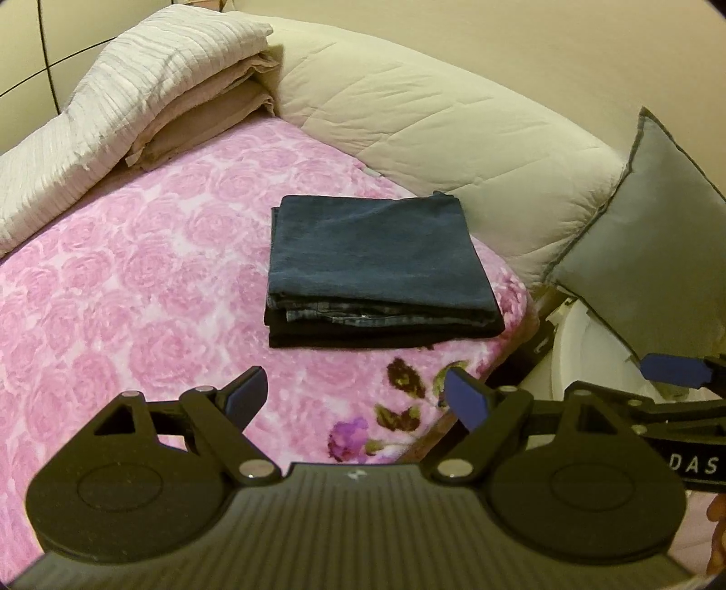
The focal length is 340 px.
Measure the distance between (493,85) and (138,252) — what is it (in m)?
0.76

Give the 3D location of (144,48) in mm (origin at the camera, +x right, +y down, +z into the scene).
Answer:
(-557, -646, 588)

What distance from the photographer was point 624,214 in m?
0.45

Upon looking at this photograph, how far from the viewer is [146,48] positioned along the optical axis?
58.6cm

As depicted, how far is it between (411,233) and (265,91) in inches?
25.66

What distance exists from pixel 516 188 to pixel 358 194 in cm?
30.5

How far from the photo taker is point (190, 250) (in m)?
0.56

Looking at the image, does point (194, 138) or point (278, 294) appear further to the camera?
point (194, 138)

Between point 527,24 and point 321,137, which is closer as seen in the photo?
point 527,24

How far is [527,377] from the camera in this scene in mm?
707

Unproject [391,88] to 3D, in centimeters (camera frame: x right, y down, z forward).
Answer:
(7.2, -42.3, 60.9)

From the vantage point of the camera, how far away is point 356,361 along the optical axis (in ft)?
1.48

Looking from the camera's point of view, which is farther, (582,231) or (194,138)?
(194,138)

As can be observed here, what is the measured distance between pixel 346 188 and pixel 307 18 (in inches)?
26.35

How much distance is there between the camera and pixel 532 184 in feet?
1.67

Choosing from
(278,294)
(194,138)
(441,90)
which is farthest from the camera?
(194,138)

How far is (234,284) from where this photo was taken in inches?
20.47

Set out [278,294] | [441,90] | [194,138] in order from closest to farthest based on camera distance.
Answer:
[278,294]
[441,90]
[194,138]

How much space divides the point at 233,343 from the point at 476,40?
0.76 meters

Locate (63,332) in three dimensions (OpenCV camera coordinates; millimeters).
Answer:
(-508, 65, 427)

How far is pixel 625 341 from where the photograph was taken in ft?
1.62

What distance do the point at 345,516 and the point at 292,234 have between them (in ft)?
1.51

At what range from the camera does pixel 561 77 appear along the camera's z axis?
0.48 meters
